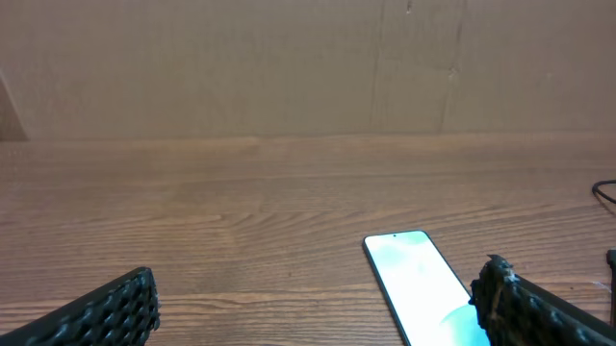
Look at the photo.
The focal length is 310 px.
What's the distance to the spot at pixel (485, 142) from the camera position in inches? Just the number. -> 23.1
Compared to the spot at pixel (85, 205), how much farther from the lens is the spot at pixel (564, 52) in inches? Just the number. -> 6.1
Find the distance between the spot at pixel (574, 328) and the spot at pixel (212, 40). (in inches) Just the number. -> 22.1
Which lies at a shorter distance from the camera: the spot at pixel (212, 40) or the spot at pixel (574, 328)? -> spot at pixel (574, 328)
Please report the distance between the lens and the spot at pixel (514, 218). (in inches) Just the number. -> 15.4
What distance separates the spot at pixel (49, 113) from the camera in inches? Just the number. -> 21.7
